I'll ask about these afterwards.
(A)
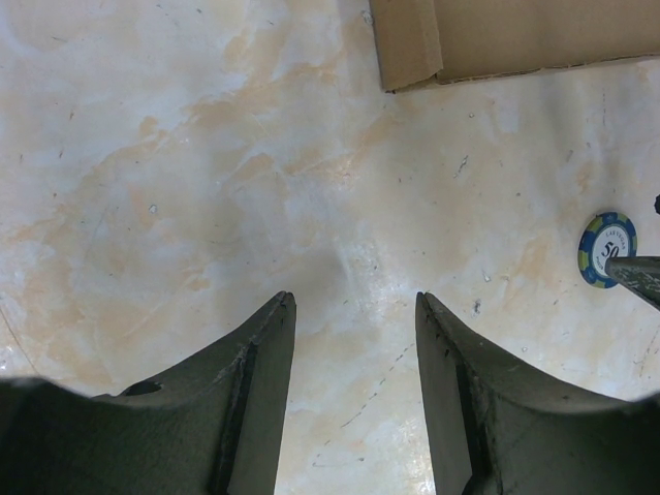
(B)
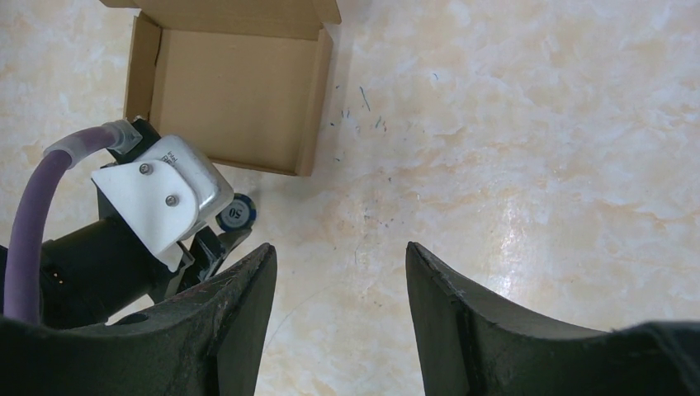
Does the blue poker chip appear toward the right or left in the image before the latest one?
Right
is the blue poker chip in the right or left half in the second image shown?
Left
